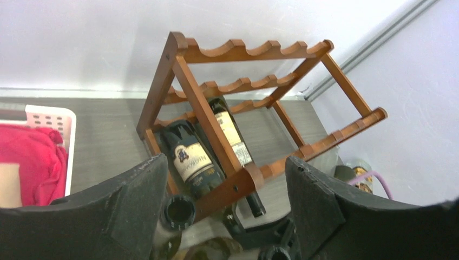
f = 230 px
1. With two side-by-side cameras at this spot, which would have the bigger pixel offset between views: the bottle at column 177, row 212 or the scalloped rail at column 243, row 85?
[A] the bottle [B] the scalloped rail
[A]
2. A curtain is raised over the photo from its bottom edge. Which of the scalloped rail at column 243, row 85 or the bottle at column 177, row 212 gets covered first?
[A] the bottle [B] the scalloped rail
[A]
3. If the bottle at column 177, row 212 were picked up and set down right beside the scalloped rail at column 243, row 85, would it have moved mostly toward the camera or away from the camera?
[A] toward the camera [B] away from the camera
[B]
